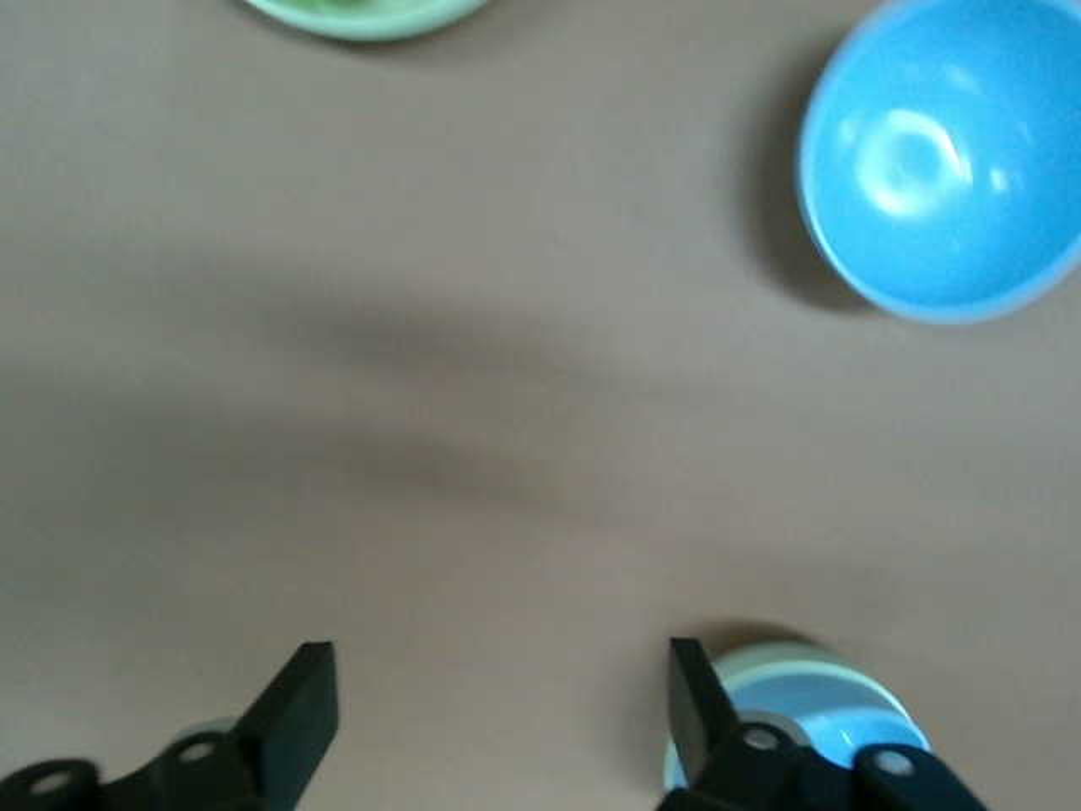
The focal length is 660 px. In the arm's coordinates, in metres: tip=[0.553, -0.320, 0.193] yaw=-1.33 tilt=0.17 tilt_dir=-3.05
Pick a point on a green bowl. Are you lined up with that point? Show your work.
Green bowl: pixel (781, 664)
Where the gripper would land: (535, 435)
Error right in the picture ≈ 0.128 m
Error up in the picture ≈ -0.113 m
Picture right, in the arm's axes = (cos(yaw), sin(yaw)) = (cos(-1.33), sin(-1.33)) = (0.238, -0.971)
Picture up, in the arm's axes = (-sin(yaw), cos(yaw)) = (0.971, 0.238)
Move = error right × picture right + error up × picture up = 0.128 × (0.238, -0.971) + (-0.113) × (0.971, 0.238) = (-0.079, -0.151) m
Target = tip + move = (0.553, -0.320) + (-0.079, -0.151) = (0.474, -0.471) m
Length of the move = √((-0.079)² + (-0.151)²) = 0.170 m
Lined up (within 0.02 m)? 0.170 ≥ 0.02, so no
